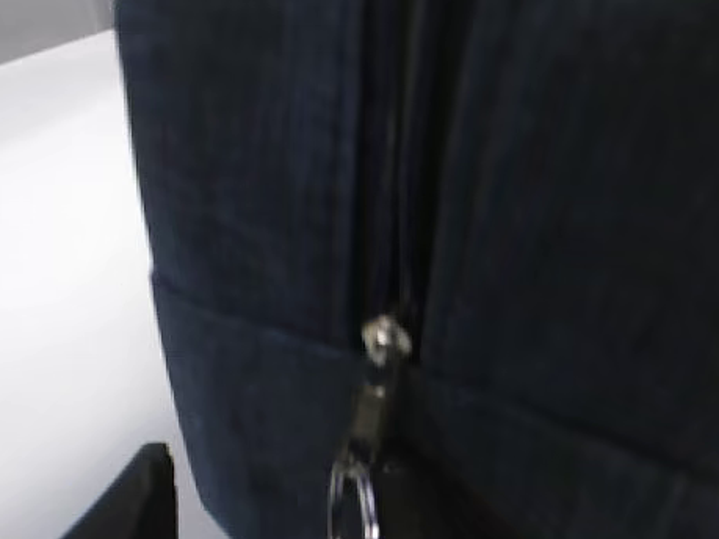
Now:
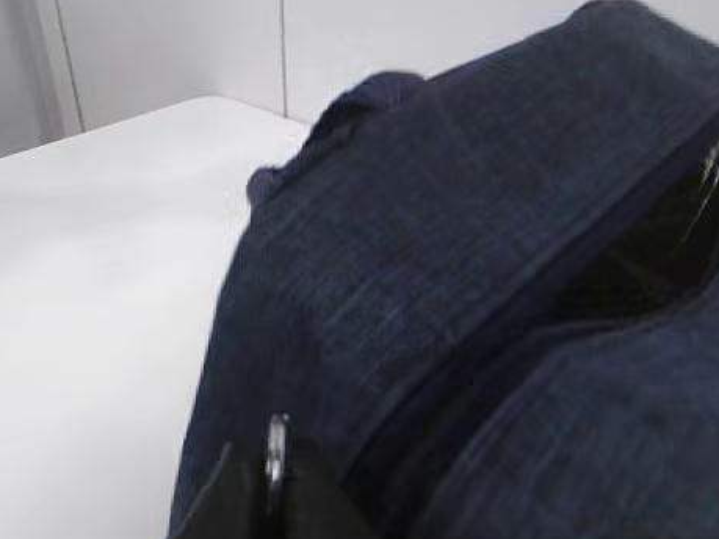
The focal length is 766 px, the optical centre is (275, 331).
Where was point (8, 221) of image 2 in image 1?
[43, 95]
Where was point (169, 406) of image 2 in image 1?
hidden
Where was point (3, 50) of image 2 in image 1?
out of view
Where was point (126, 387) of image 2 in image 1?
hidden
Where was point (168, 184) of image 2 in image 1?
hidden
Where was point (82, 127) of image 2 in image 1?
hidden
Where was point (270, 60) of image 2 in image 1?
out of view
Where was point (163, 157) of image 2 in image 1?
hidden
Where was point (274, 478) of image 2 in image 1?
on the gripper
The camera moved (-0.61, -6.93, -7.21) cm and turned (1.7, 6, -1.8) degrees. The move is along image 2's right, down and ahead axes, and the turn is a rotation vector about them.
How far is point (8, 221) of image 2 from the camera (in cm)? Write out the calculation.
In image 1: (43, 95)
Lens distortion: small
Without the rotation = (43, 95) rotated by (-1.7, -6, 1.8) degrees = (-38, 103)
Disparity in y = 103 - 221 = -118 px
Pixels from centre = 103 - 331 = -228 px
Depth = (focal length * move down - pixels from centre * move ahead) / disparity = (766 * (-6.93) - (-228) * (-7.21)) / (-118) = (-5308.38 - 1643.88) / (-118) = -6952.26 / (-118) = 58.9 cm
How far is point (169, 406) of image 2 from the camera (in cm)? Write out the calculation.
In image 1: hidden, so can't triangulate
Depth ≈ 39.4 cm
